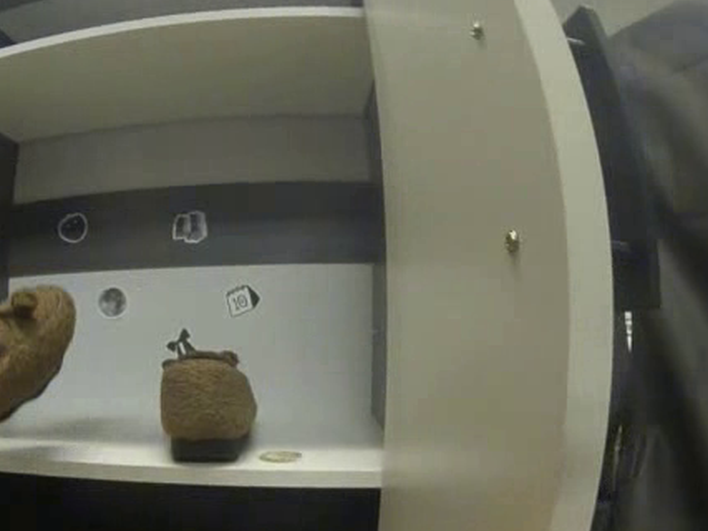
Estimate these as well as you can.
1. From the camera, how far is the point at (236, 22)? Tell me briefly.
The depth is 462 millimetres.
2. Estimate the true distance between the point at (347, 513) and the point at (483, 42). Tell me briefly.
Roughly 637 millimetres in a straight line.
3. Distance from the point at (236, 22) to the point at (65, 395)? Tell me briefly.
They're about 567 millimetres apart.
